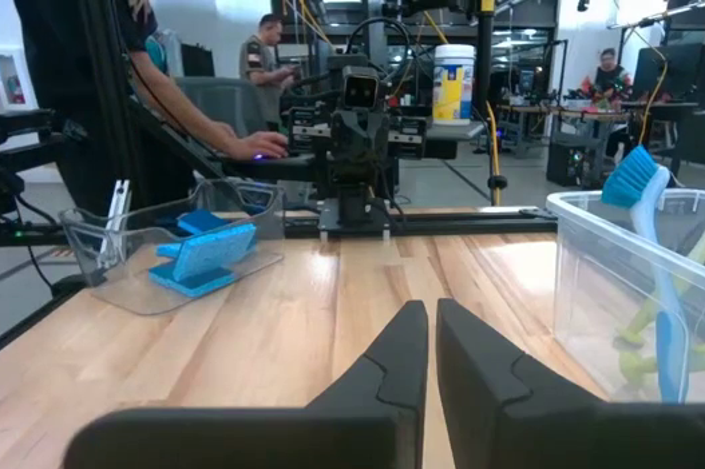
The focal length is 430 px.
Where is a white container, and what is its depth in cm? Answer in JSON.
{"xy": [455, 55], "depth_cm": 115.1}
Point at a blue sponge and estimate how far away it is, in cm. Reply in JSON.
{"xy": [199, 285], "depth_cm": 54.4}
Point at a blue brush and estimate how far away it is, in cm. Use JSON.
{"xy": [633, 187], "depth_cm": 40.2}
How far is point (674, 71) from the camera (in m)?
4.24
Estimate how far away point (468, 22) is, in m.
1.33
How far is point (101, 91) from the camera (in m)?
0.65
